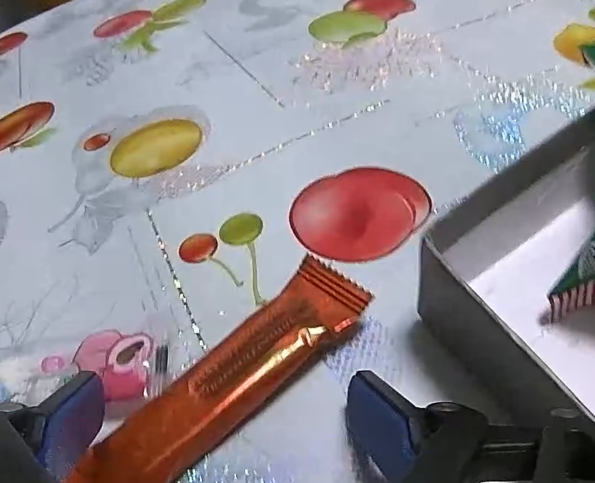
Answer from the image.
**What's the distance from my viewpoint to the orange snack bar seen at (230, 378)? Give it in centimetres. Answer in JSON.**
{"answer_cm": 16.6}

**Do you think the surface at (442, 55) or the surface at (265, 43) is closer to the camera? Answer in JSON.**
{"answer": "surface at (442, 55)"}

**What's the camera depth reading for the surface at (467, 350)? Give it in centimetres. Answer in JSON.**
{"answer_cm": 15.5}

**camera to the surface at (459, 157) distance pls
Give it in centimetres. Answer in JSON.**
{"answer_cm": 24.0}

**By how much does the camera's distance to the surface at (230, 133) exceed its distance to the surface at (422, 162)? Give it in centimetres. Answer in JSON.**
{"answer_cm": 4.2}

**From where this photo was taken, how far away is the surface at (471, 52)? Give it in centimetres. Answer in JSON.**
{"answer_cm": 30.6}

